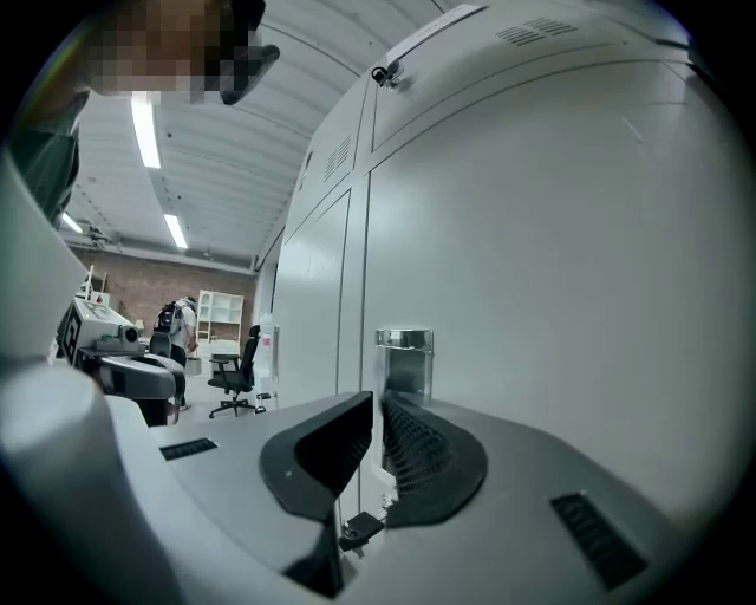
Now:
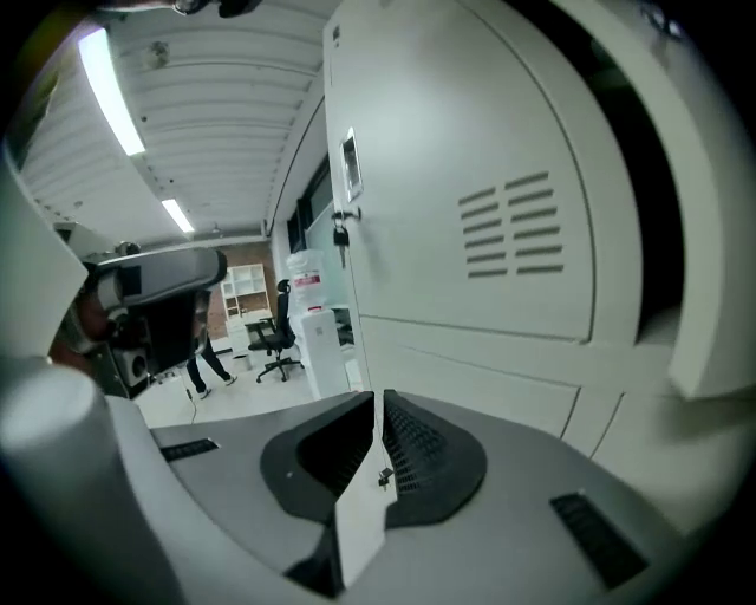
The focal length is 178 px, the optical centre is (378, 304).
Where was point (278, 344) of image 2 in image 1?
[237, 386]
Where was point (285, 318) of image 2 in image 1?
[249, 362]
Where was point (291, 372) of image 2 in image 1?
[244, 415]
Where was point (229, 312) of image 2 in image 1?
[199, 335]
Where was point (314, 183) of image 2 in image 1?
hidden
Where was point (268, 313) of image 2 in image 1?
[237, 347]
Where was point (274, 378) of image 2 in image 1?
[227, 417]
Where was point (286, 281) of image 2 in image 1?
[259, 328]
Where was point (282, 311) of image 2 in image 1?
[249, 354]
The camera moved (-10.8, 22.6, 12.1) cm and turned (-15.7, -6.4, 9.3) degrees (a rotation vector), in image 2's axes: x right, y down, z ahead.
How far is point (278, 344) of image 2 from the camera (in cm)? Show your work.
In image 1: (237, 386)
Lens distortion: too large to triangulate
Depth: about 206.6 cm
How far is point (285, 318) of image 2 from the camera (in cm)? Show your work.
In image 1: (249, 362)
Lens distortion: too large to triangulate
Depth: about 213.5 cm
